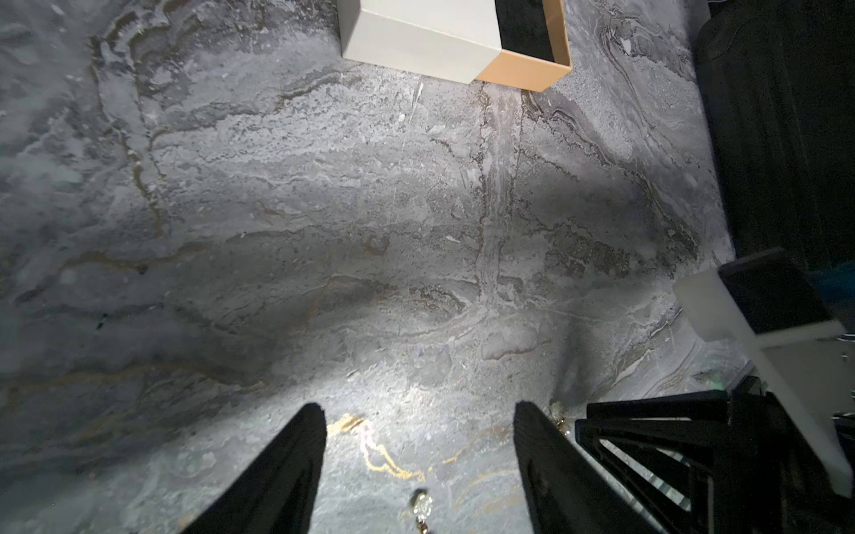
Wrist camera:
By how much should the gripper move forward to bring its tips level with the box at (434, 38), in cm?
13.7 cm
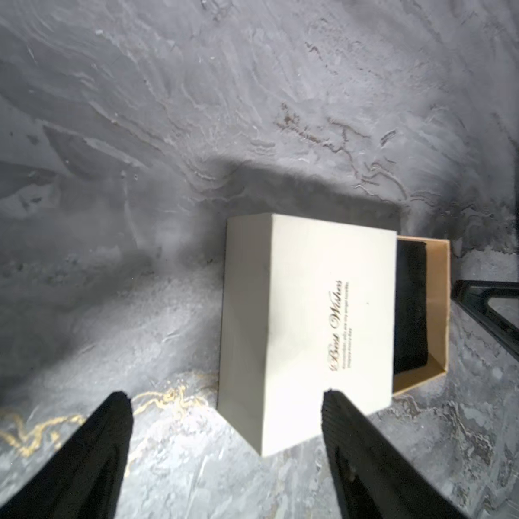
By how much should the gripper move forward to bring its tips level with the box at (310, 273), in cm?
4.6 cm
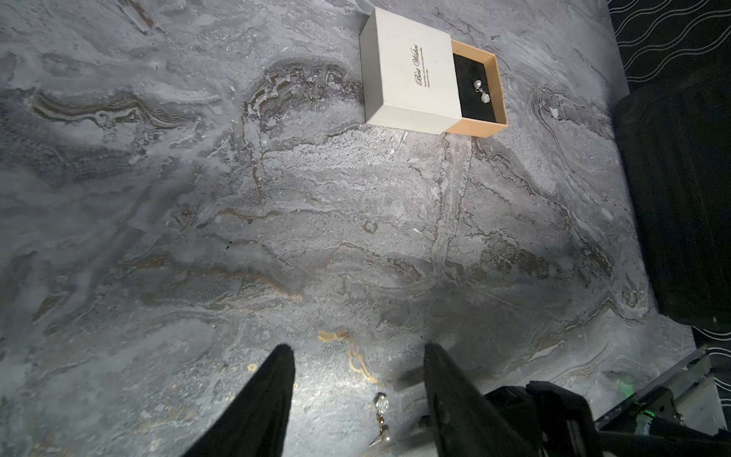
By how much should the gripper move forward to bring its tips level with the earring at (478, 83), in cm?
26.5 cm
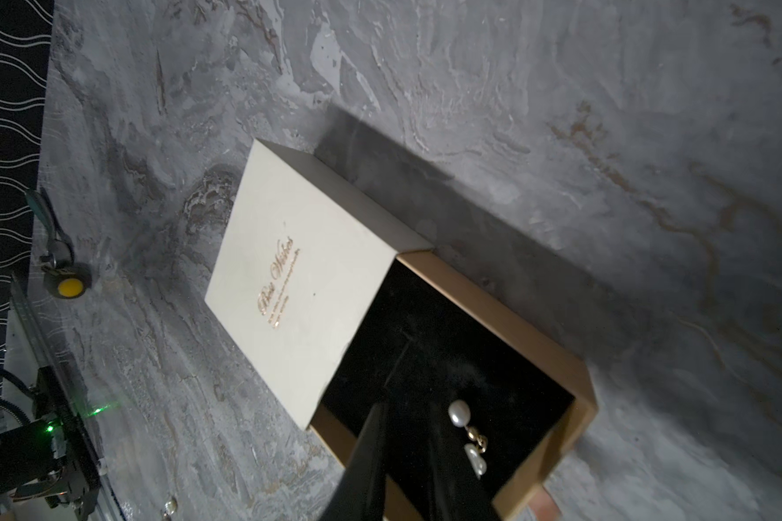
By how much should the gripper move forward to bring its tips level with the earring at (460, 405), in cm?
1.3 cm
